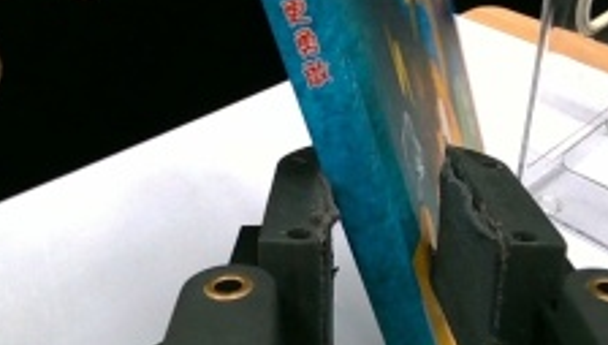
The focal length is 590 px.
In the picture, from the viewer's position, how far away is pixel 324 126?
87 millimetres

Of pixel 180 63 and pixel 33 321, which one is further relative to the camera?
pixel 180 63

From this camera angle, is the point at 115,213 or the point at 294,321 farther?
the point at 115,213

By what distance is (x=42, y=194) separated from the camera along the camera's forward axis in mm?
411

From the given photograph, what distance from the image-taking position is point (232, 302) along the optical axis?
6.7cm

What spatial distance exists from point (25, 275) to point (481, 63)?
372 millimetres

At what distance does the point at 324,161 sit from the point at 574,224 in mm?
283

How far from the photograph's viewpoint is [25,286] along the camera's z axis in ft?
1.129

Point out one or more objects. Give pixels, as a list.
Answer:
- book (359, 14)

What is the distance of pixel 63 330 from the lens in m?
0.316

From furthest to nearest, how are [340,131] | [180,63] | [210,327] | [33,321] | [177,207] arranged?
[180,63]
[177,207]
[33,321]
[340,131]
[210,327]

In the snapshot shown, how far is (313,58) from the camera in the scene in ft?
0.276

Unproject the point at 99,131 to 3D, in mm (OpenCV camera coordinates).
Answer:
(-321, -64, 951)

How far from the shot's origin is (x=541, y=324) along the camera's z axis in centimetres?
7.4

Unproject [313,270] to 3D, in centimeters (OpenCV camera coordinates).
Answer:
(0.1, 1.2, 7.5)

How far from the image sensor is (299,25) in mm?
83

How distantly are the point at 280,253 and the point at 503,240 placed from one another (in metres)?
0.029

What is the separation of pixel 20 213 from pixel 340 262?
21.7 centimetres
